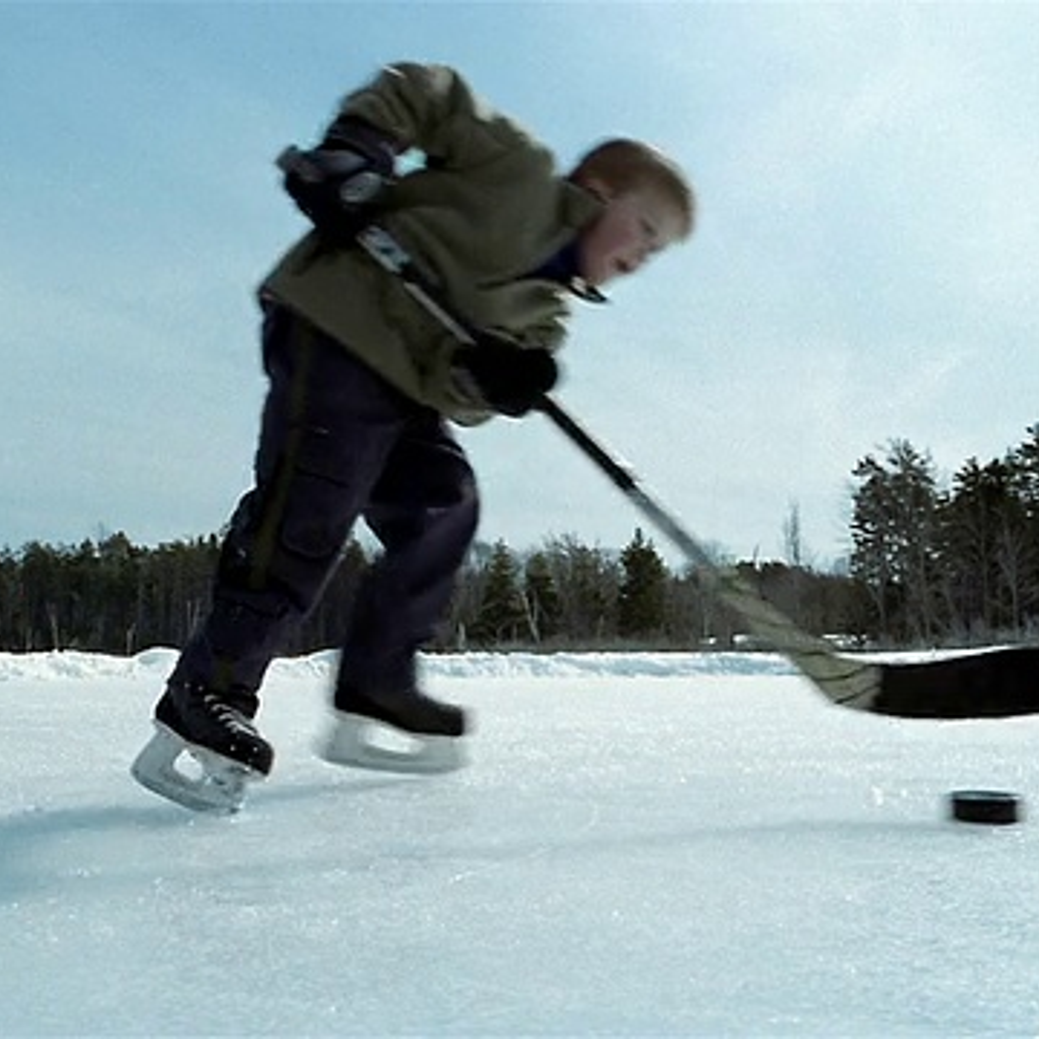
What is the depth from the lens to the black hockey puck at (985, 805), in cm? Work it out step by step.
Opposite edges: (948, 807), (1021, 807)
Real size across the line of sight ≈ 9.0 cm
Size in the image = 1021 - 948 = 73 px
Focal length ≈ 1160 px
Depth = focal length · real size / size in the image = 1160 · 9.0 / 73 = 143.0 cm
